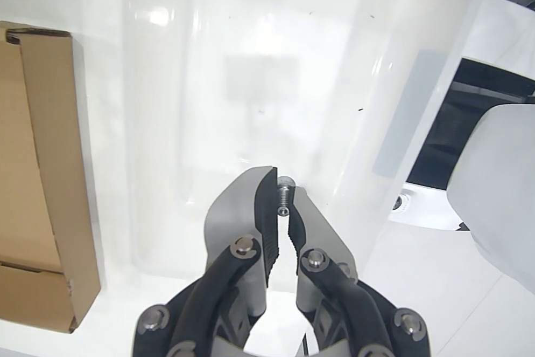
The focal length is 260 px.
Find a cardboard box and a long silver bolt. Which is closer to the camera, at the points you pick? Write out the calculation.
Cardboard box: pixel (18, 227), depth ≈ 30.1 cm
Long silver bolt: pixel (288, 183), depth ≈ 13.4 cm
Depths: 13.4 < 30.1
Answer: long silver bolt
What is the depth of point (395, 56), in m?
0.236
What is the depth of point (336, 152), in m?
0.277
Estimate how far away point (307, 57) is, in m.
0.235
